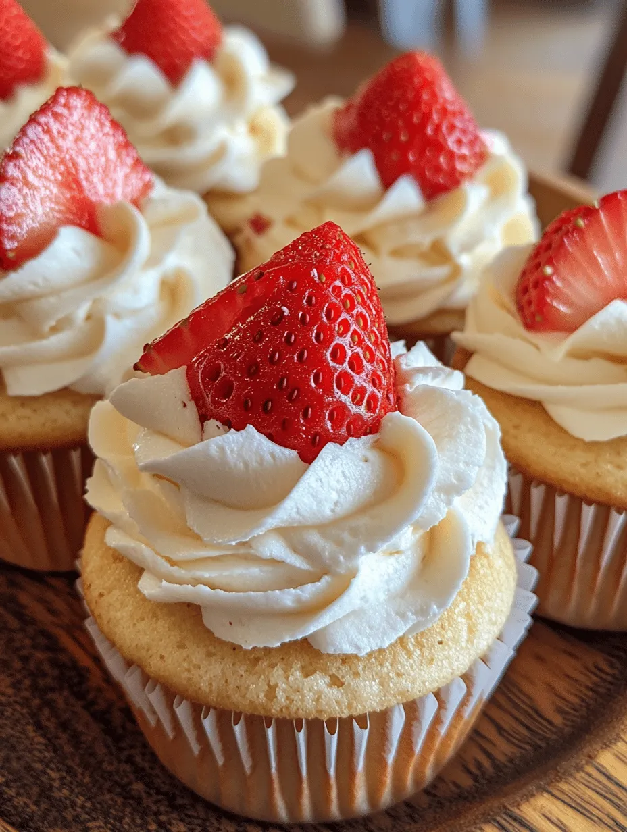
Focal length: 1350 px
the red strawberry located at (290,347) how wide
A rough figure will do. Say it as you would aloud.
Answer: four centimetres
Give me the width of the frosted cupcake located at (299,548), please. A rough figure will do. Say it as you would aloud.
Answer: seven centimetres
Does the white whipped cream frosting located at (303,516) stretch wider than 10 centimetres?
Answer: no
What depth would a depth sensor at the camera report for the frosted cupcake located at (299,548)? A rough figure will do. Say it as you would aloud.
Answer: twenty centimetres
